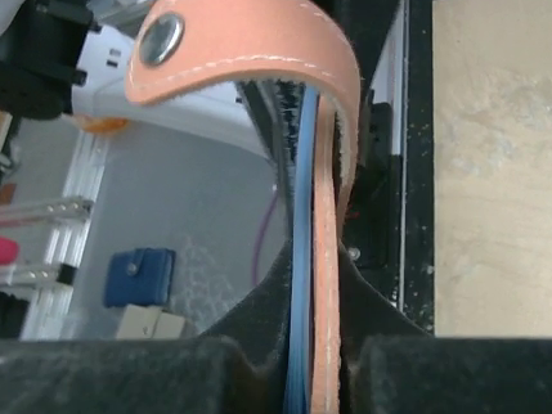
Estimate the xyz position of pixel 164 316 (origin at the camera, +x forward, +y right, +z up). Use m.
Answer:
(0.641, -0.137, -0.136)

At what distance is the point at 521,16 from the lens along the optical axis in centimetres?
54.7

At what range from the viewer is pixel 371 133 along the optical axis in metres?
0.585

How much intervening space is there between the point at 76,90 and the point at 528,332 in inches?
16.97

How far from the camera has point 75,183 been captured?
871mm

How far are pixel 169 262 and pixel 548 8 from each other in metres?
0.557

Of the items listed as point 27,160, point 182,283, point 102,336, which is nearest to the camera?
point 182,283

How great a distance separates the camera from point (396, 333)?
0.251 feet

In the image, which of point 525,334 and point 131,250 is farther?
point 131,250

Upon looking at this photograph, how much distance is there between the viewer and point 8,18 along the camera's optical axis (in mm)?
329

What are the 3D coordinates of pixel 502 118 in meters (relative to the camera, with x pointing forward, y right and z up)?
(0.518, 0.242, 0.094)

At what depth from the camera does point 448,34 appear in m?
0.592

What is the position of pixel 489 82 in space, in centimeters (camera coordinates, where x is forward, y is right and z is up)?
(54.1, 23.8, 13.8)

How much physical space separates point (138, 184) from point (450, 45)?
1.626 ft

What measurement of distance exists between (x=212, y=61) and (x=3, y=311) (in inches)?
36.96

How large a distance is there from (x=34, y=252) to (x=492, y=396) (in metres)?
0.961

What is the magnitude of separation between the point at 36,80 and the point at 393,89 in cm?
39.3

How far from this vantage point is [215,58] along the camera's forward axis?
76 mm

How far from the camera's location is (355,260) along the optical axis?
54.3 cm

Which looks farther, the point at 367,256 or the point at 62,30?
the point at 367,256

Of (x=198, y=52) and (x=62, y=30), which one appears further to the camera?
(x=62, y=30)

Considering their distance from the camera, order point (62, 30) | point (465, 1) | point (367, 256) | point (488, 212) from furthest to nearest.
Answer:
1. point (465, 1)
2. point (367, 256)
3. point (488, 212)
4. point (62, 30)

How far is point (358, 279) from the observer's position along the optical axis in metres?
0.105
